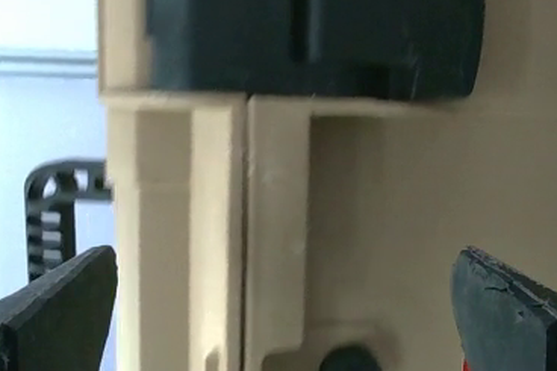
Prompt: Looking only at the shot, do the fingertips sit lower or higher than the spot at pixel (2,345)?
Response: higher

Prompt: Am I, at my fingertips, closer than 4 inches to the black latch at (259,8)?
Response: yes

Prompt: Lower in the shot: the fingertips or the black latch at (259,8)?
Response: the fingertips

